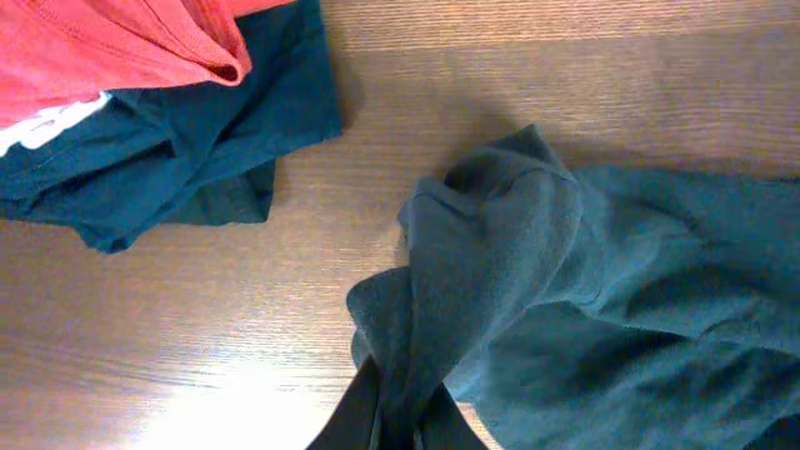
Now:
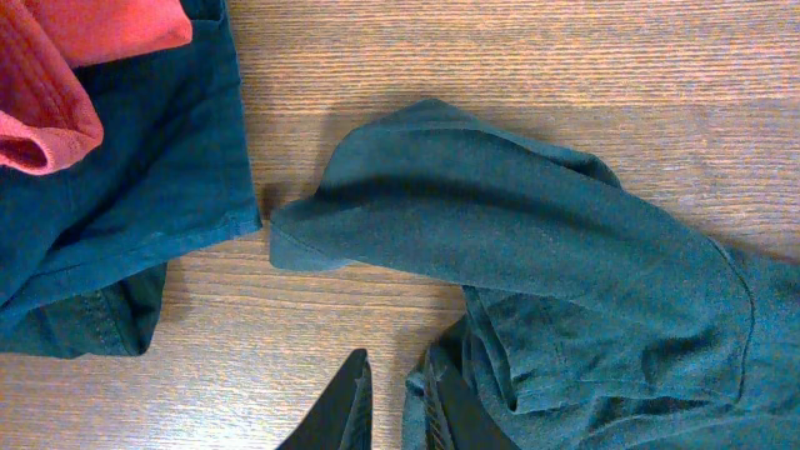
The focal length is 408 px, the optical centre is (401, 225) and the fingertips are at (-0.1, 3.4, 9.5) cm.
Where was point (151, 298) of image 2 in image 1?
[267, 186]
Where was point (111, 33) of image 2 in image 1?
out of view
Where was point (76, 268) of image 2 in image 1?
[229, 157]
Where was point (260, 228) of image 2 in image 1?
[341, 134]
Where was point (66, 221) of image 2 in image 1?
[223, 125]
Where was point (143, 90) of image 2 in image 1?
[263, 35]
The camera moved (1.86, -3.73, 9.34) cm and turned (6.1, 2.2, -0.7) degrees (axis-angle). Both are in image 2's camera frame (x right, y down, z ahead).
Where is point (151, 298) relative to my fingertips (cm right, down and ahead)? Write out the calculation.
In image 1: (267, 186)
Lens distortion: small
With the camera's turn undone = (267, 186) rotated by (-6.1, -2.2, 0.7) degrees = (250, 228)
Parallax in x = 250 - 151 = 99 px
Pixels from centre = 250 - 401 = -151 px
Depth = (focal length × move right - pixels from centre × move ahead) / parallax = (408 × 1.86 - (-151) × 9.34) / 99 = (758.88 - (-1410.34)) / 99 = 2169.22 / 99 = 21.9 cm
Right of the camera ≈ -13.6 cm
Down from the camera ≈ 3.9 cm
From the fingertips = (right, down, depth) - fingertips = (-13.6, 3.9, 21.9) - (-0.1, 3.4, 9.5) = (-13.5, 0.5, 12.4) cm
If I closed now, would that point be between the fingertips? no
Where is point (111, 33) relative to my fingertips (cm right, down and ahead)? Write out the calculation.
In image 1: out of view, so can't triangulate
Depth by eye ≈ 15.7 cm
Right of the camera ≈ -11.3 cm
Down from the camera ≈ -7.5 cm
From the fingertips = (right, down, depth) - fingertips = (-11.3, -7.5, 15.7) - (-0.1, 3.4, 9.5) = (-11.2, -10.9, 6.2) cm
If I closed now, would that point be between the fingertips? no
